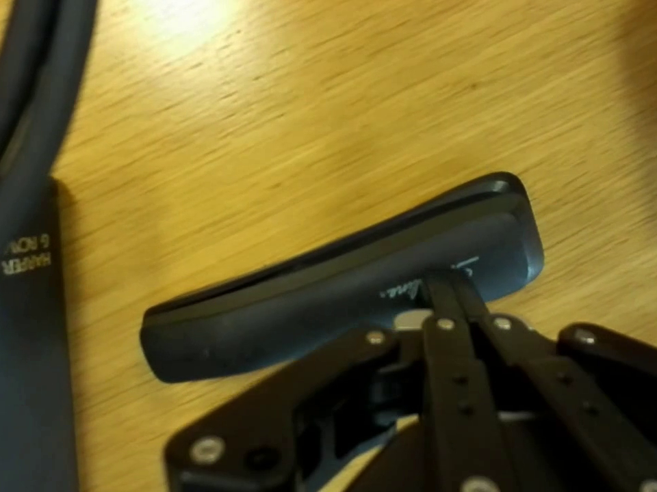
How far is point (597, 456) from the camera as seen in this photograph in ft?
0.241

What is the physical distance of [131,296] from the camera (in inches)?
8.89

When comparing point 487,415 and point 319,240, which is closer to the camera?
point 487,415

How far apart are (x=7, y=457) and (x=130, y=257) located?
0.087 metres

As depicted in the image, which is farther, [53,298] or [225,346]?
[53,298]

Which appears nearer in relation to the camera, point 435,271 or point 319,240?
point 435,271

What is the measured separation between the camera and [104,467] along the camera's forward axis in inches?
9.41

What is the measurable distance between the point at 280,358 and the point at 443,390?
4.01 inches

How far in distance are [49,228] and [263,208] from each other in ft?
0.282

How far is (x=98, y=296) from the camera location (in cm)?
22.6

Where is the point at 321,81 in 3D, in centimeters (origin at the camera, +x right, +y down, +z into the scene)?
(-0.3, -6.9, 21.1)

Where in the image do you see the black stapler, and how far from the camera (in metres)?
[321, 300], 0.179 metres

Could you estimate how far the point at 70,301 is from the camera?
22.6cm

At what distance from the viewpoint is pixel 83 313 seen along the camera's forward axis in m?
0.227

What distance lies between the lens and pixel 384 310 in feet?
0.575

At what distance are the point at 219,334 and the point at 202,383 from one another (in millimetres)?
59

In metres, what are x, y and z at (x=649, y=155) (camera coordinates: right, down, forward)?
(0.141, -0.040, 0.214)

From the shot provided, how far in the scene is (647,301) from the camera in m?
0.224

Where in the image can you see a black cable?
[13,123]
